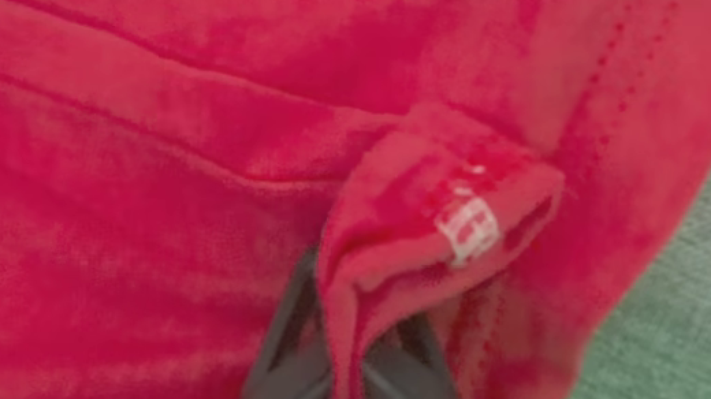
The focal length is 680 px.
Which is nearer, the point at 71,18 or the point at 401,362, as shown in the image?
the point at 401,362

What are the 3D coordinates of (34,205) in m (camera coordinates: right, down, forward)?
(-0.046, 0.001, 0.094)

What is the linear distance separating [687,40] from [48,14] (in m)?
0.09

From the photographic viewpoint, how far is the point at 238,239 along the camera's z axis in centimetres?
9.2

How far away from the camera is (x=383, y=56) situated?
0.09 m

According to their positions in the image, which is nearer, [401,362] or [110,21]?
[401,362]

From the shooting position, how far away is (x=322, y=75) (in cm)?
9.4

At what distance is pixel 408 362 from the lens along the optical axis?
7.6cm

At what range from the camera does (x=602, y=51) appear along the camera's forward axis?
9.3cm

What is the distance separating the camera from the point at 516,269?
0.301 feet

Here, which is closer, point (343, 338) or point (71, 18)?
point (343, 338)

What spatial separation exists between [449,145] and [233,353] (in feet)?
0.13

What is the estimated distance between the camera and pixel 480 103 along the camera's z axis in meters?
0.09

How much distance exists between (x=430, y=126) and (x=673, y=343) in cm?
4.4

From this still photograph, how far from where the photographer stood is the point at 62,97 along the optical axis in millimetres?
94

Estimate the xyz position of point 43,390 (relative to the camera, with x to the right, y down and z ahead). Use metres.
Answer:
(-0.043, 0.026, 0.092)

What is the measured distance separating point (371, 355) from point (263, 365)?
0.01 meters

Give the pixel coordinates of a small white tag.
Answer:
[469,228]
